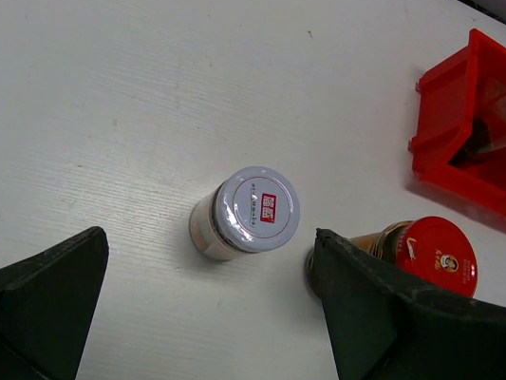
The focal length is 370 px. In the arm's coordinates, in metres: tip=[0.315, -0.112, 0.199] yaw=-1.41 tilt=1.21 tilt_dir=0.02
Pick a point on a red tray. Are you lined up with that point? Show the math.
Red tray: pixel (458, 105)
Where the gripper would land if lowered straight down: (140, 275)
Offset right in the picture ≈ 0.316 m
Offset up in the picture ≈ 0.185 m
Picture right, in the arm's axes = (cos(yaw), sin(yaw)) = (cos(-1.41), sin(-1.41)) = (0.160, -0.987)
Picture up, in the arm's axes = (-sin(yaw), cos(yaw)) = (0.987, 0.160)
Move = offset right × picture right + offset up × picture up = 0.316 × (0.160, -0.987) + 0.185 × (0.987, 0.160) = (0.233, -0.282) m
Target = tip + move = (0.315, -0.112) + (0.233, -0.282) = (0.548, -0.394) m
Length of the move = √(0.233² + (-0.282)²) = 0.366 m
Lined up (within 0.02 m)? 0.366 ≥ 0.02, so no
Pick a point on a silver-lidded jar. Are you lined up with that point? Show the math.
Silver-lidded jar: pixel (253, 212)
Where the gripper would land if lowered straight down: (140, 275)
Offset right in the picture ≈ 0.062 m
Offset up in the picture ≈ 0.038 m
Picture right, in the arm's axes = (cos(yaw), sin(yaw)) = (cos(-1.41), sin(-1.41)) = (0.160, -0.987)
Picture up, in the arm's axes = (-sin(yaw), cos(yaw)) = (0.987, 0.160)
Move = offset right × picture right + offset up × picture up = 0.062 × (0.160, -0.987) + 0.038 × (0.987, 0.160) = (0.047, -0.055) m
Target = tip + move = (0.315, -0.112) + (0.047, -0.055) = (0.362, -0.167) m
Length of the move = √(0.047² + (-0.055)²) = 0.072 m
Lined up (within 0.02 m)? 0.072 ≥ 0.02, so no
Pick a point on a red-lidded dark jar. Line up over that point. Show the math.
Red-lidded dark jar: pixel (434, 257)
Where the gripper would land if lowered straight down: (140, 275)
Offset right in the picture ≈ 0.175 m
Offset up in the picture ≈ 0.006 m
Picture right, in the arm's axes = (cos(yaw), sin(yaw)) = (cos(-1.41), sin(-1.41)) = (0.160, -0.987)
Picture up, in the arm's axes = (-sin(yaw), cos(yaw)) = (0.987, 0.160)
Move = offset right × picture right + offset up × picture up = 0.175 × (0.160, -0.987) + 0.006 × (0.987, 0.160) = (0.034, -0.172) m
Target = tip + move = (0.315, -0.112) + (0.034, -0.172) = (0.349, -0.284) m
Length of the move = √(0.034² + (-0.172)²) = 0.175 m
Lined up already (within 0.02 m)? 0.175 ≥ 0.02, so no
